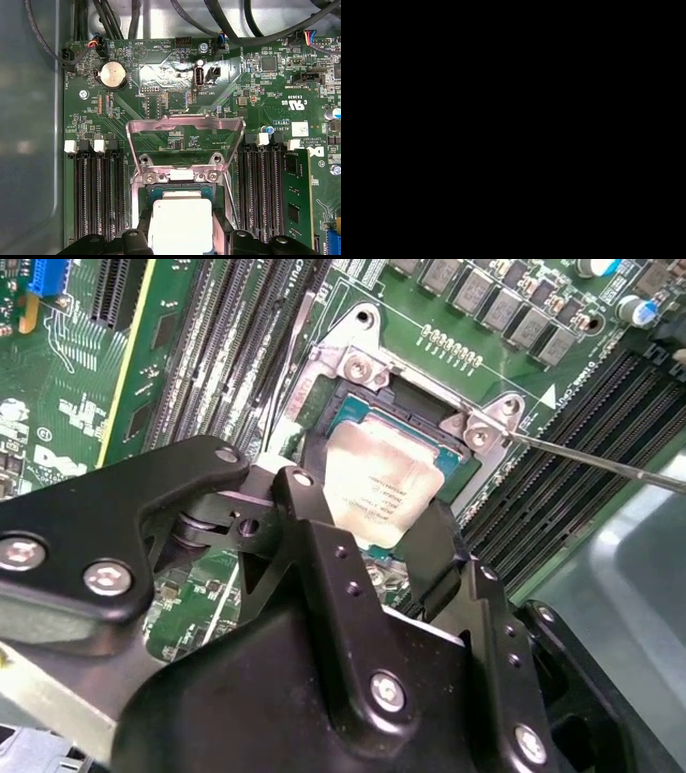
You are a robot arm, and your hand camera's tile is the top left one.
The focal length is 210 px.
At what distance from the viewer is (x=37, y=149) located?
13.5cm

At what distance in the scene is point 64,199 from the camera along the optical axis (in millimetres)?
159

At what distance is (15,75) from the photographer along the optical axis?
11.7 centimetres

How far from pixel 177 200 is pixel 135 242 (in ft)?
0.20

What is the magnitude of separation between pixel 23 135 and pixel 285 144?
0.17 m

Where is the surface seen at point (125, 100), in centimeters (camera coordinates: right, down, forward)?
(-3.5, -2.3, 16.5)

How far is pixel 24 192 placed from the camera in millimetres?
122

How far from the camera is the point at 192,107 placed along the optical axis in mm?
165

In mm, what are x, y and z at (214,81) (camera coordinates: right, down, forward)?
(35, -38, 167)

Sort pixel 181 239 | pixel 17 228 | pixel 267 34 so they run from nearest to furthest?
pixel 17 228
pixel 181 239
pixel 267 34

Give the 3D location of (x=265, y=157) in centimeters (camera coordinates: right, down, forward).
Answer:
(7.3, 2.1, 15.9)

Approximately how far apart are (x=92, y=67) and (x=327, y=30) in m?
0.20

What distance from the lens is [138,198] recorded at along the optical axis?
0.16 meters

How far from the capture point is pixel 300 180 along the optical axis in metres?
0.14

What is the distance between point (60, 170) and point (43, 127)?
36mm

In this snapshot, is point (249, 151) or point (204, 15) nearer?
point (249, 151)

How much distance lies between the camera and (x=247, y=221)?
15.9cm

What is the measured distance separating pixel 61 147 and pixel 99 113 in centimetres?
3.8

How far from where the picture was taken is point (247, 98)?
166 millimetres

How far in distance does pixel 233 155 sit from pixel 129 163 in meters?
0.08

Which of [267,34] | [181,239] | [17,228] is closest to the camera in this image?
[17,228]

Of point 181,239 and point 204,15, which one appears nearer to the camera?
point 181,239

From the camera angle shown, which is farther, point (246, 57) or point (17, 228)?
point (246, 57)
